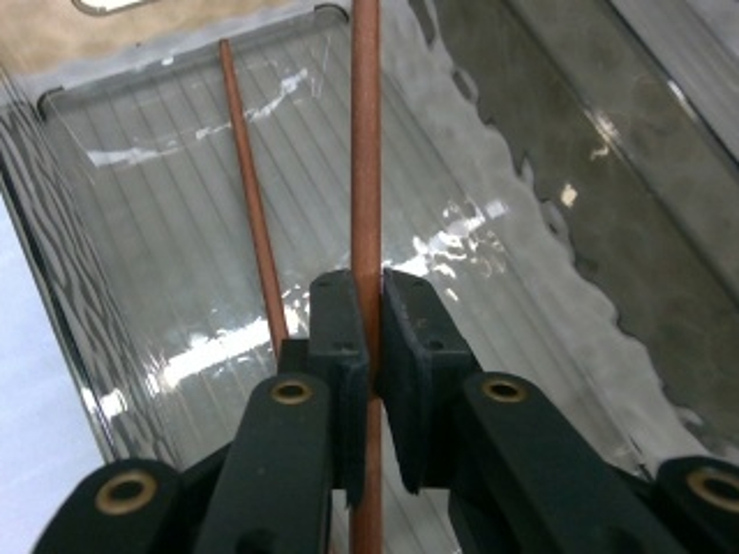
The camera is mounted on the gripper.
1. Is the surface at [359, 444] or the surface at [707, 176] the nearer one? Tell me briefly.
The surface at [359, 444] is closer.
2. what is distance of the surface at [252, 222] to the camera
(in meters) Tell me briefly.
The camera is 0.195 m from the surface at [252, 222].
3. Does the camera see the surface at [677, 234] from a shorter distance than the surface at [647, 377]?
yes
4. Estimate how far from the lens the surface at [28, 139] is. (in meters) Tell me briefly.
Depth: 0.159 m.
5. Kindly provide the distance between the surface at [707, 176] and the surface at [677, 234]. (in meters) Tell me briefly.
Close to 0.028 m.
6. Along the viewing direction, how far away is the surface at [647, 289] (meters)? Tell me briefly.
0.160 m.
7. distance from the surface at [252, 222] to the surface at [28, 139] (meters)? Tell me briefly.
The distance is about 0.082 m.
